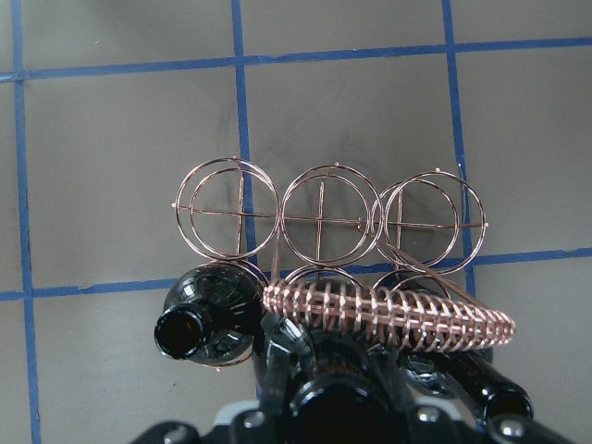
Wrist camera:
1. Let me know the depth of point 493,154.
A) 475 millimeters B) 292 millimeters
A) 475 millimeters
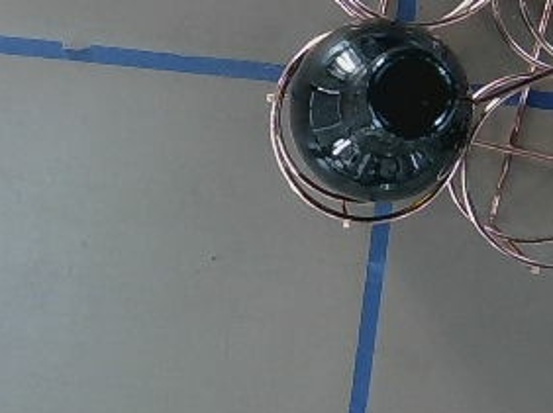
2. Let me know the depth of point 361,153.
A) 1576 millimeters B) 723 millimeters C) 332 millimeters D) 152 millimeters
C) 332 millimeters
